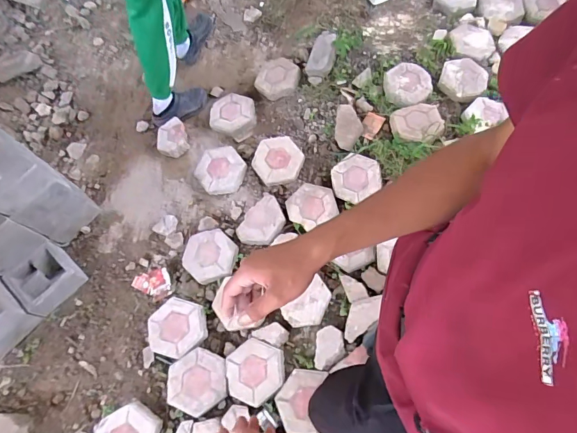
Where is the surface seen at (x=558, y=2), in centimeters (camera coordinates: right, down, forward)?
(138.6, -109.9, 185.8)

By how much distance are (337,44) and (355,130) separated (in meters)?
0.418

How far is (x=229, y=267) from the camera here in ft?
5.151

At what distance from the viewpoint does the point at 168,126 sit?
71.61 inches

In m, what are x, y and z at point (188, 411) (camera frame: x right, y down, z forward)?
(-0.331, 0.658, 1.411)

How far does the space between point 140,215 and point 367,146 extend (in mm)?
986

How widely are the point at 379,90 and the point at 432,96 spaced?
233 mm

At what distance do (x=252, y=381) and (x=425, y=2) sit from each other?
73.90 inches

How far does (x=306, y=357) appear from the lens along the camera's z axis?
1.434 meters

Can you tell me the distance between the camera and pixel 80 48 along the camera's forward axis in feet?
6.868

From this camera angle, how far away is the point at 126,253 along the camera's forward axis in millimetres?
1682

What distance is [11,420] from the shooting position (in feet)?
4.719

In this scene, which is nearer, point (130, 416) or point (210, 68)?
point (130, 416)

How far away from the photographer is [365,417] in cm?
61.0

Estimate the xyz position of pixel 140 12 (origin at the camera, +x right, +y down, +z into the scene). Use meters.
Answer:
(-0.512, -0.716, 1.415)

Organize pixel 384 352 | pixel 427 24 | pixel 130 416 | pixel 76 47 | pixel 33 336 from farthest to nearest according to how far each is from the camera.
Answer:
pixel 76 47 → pixel 427 24 → pixel 33 336 → pixel 130 416 → pixel 384 352

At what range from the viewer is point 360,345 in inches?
54.76

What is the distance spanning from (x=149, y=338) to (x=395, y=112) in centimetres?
129.3

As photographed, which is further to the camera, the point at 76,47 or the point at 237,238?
the point at 76,47

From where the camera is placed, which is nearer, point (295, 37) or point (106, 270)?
point (106, 270)

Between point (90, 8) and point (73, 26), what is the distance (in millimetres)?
125

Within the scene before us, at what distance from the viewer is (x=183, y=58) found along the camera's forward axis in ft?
6.339

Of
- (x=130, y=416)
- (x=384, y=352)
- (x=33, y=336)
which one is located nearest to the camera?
(x=384, y=352)
